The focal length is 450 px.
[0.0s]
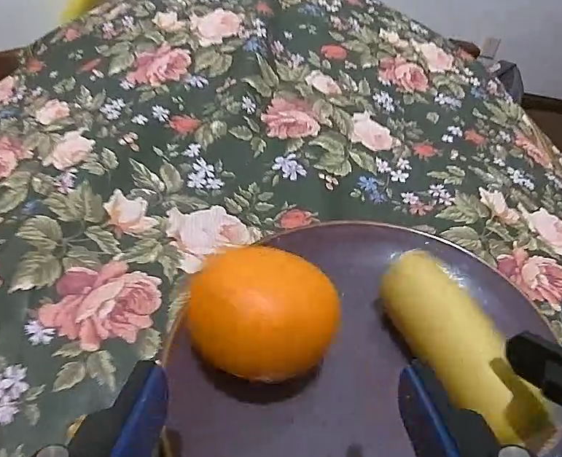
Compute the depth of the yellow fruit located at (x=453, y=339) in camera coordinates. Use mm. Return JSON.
{"estimate_mm": 176}
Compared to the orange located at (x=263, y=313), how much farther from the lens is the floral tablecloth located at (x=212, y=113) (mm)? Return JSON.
{"estimate_mm": 180}
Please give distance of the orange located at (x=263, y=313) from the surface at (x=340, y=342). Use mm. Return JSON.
{"estimate_mm": 58}
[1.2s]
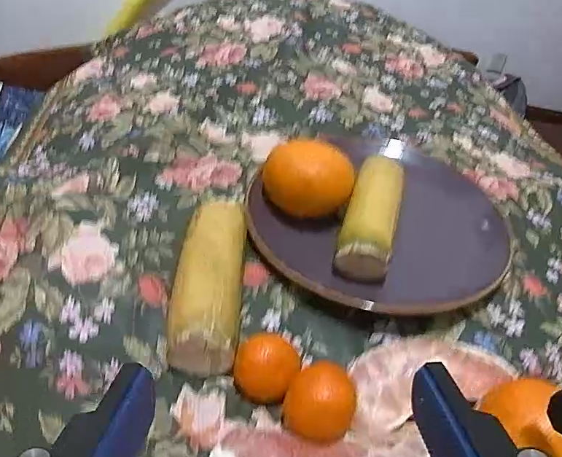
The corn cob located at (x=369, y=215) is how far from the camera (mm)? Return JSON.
{"estimate_mm": 278}
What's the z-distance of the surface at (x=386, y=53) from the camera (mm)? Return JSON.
{"estimate_mm": 598}
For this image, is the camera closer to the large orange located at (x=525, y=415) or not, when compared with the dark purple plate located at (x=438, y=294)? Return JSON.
{"estimate": true}
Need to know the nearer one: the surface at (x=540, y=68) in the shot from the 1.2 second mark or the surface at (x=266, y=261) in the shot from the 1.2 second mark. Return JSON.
{"estimate": "surface at (x=266, y=261) in the shot from the 1.2 second mark"}
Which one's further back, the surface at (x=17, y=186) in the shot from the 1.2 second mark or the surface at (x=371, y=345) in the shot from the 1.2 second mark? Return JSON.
{"estimate": "surface at (x=17, y=186) in the shot from the 1.2 second mark"}
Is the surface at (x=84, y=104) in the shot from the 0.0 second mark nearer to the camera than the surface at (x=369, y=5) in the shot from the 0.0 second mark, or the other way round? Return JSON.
{"estimate": "surface at (x=84, y=104) in the shot from the 0.0 second mark"}
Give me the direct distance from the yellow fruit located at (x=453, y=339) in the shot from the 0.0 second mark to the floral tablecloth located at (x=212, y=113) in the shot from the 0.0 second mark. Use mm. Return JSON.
{"estimate_mm": 249}
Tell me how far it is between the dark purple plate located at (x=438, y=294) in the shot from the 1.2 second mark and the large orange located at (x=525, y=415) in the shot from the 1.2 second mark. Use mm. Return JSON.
{"estimate_mm": 112}
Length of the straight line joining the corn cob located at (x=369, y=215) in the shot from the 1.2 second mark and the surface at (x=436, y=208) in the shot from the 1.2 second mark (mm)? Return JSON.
{"estimate_mm": 91}
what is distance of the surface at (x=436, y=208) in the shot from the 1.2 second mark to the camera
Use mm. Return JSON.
{"estimate_mm": 339}
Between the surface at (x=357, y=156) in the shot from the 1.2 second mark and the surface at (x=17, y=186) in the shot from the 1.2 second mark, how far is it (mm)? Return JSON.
{"estimate_mm": 281}
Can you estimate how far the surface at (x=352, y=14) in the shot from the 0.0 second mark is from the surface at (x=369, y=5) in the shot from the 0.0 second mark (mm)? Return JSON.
{"estimate_mm": 52}
